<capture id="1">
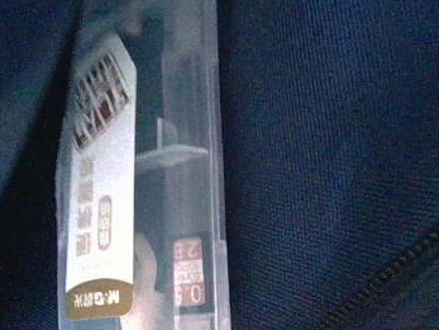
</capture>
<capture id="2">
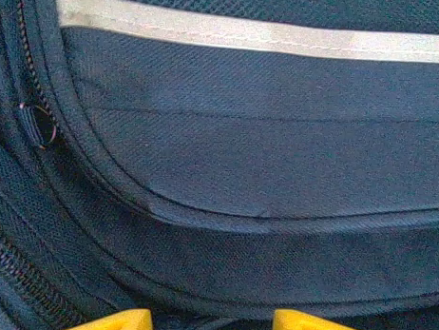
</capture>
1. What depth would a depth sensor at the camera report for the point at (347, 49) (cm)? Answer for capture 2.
12.5
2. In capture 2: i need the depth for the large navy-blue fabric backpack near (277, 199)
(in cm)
12.0
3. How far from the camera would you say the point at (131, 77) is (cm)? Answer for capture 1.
13.2
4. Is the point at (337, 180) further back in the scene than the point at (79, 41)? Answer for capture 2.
Yes
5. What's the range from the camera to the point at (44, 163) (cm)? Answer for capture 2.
11.0
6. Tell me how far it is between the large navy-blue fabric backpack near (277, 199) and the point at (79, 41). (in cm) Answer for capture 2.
7.5
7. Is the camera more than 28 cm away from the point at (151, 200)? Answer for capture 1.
No
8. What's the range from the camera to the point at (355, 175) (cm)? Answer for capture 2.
12.7
